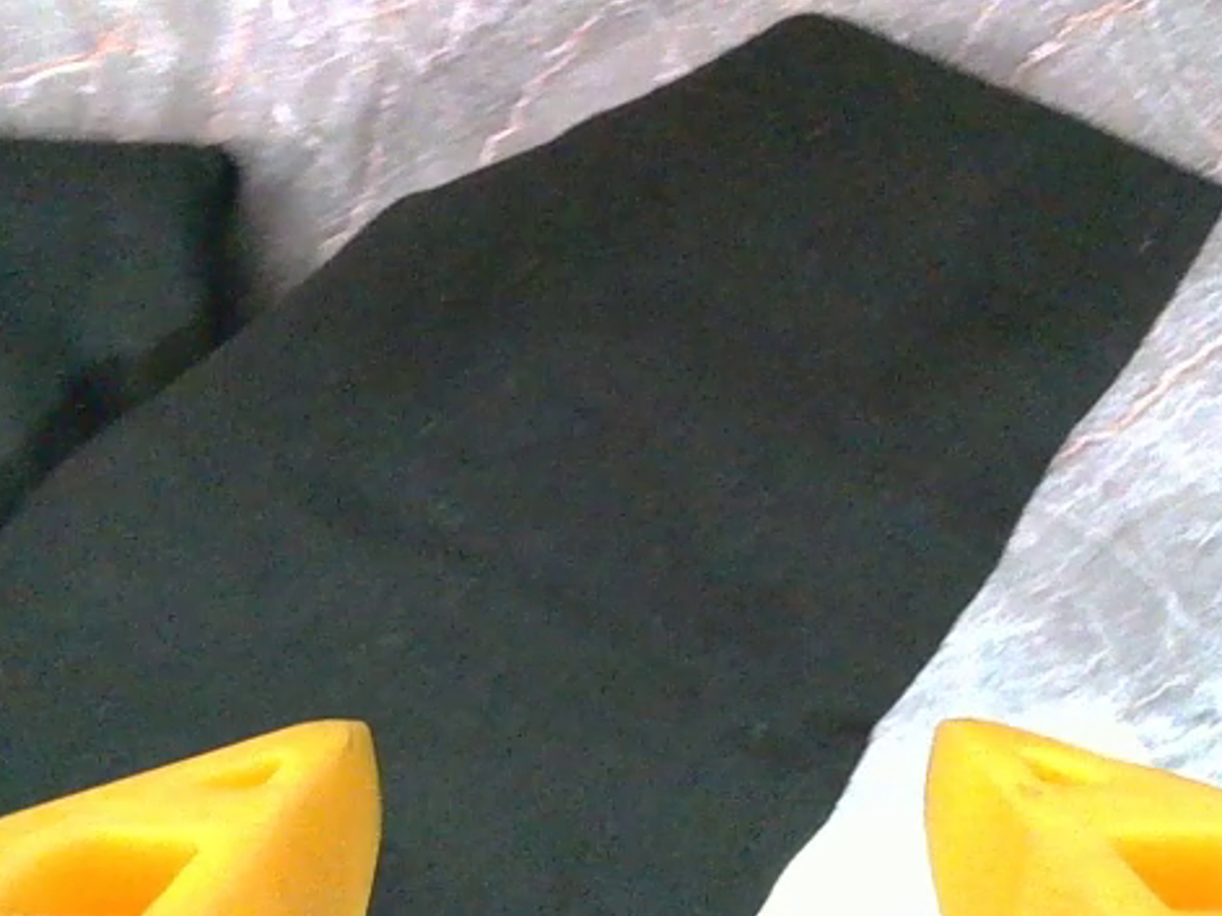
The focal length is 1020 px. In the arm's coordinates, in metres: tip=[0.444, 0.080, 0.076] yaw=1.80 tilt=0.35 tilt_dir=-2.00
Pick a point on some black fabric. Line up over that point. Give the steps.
Black fabric: at (621, 470)
Where the gripper would land: (750, 555)
Gap right in the picture ≈ -0.018 m
Gap up in the picture ≈ 0.011 m
Picture right, in the arm's axes = (cos(yaw), sin(yaw)) = (cos(1.80), sin(1.80)) = (-0.227, 0.974)
Picture up, in the arm's axes = (-sin(yaw), cos(yaw)) = (-0.974, -0.227)
Move = gap right × picture right + gap up × picture up = -0.018 × (-0.227, 0.974) + 0.011 × (-0.974, -0.227) = (-0.007, -0.020) m
Target = tip + move = (0.444, 0.080) + (-0.007, -0.020) = (0.437, 0.060) m
Distance to move = √((-0.007)² + (-0.020)²) = 0.021 m
Lined up to begin with (within 0.02 m)? 0.021 ≥ 0.02, so no
